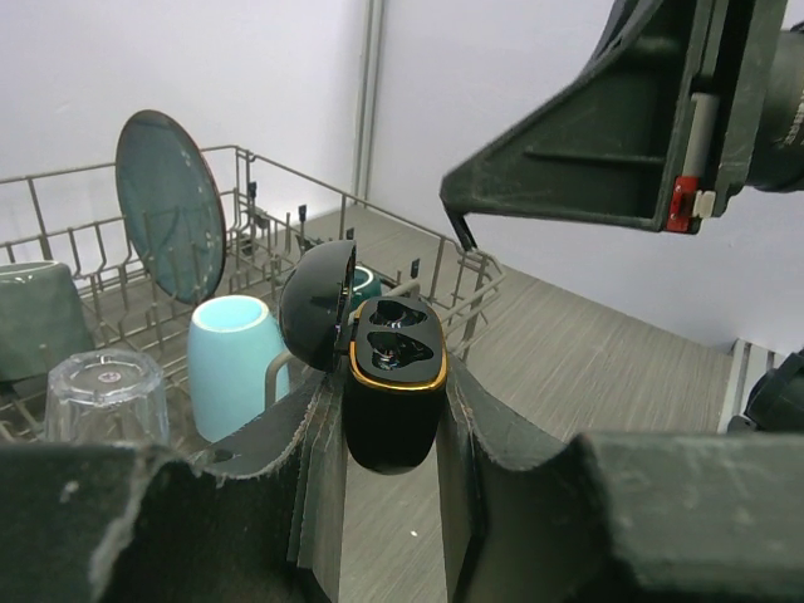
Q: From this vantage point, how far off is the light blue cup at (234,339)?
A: 14.2 inches
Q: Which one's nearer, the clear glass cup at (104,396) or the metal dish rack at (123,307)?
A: The clear glass cup
